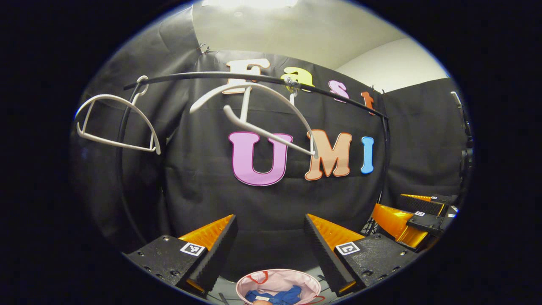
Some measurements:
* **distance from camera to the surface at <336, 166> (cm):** 70.1
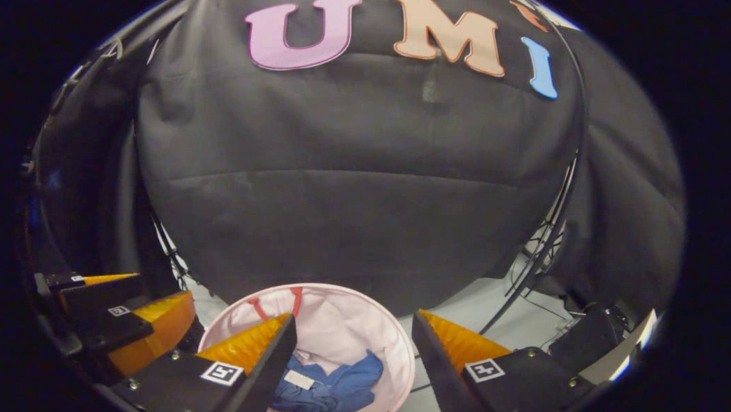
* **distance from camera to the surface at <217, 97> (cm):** 40.0
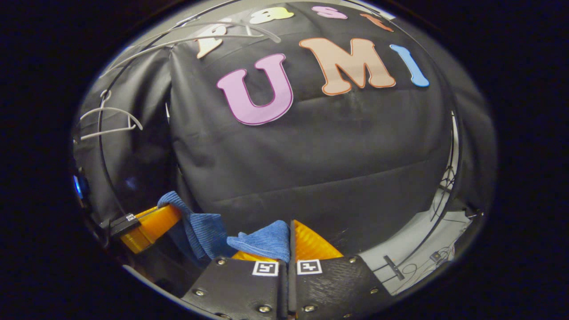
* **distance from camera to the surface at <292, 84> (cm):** 43.7
